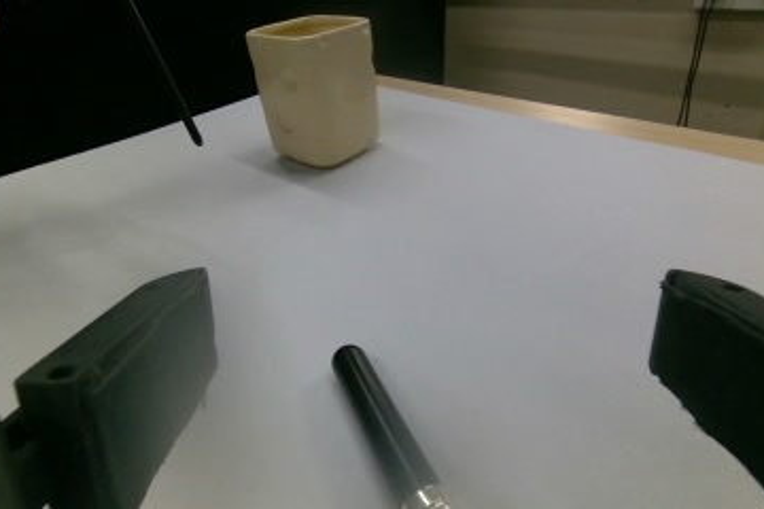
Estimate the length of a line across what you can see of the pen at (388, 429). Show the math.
Actual span ≈ 1.6 cm
Opposite edges: (367, 440), (403, 422)
Span in pixels = sqrt((403 - 367)^2 + (440 - 422)^2) = 40 px
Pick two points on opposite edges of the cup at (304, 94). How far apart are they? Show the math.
Actual span ≈ 9.7 cm
Opposite edges: (263, 104), (375, 78)
Span in pixels = sqrt((375 - 263)^2 + (104 - 78)^2) = 115 px
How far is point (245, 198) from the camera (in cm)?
37.4
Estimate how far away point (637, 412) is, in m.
0.185
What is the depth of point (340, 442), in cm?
18.7
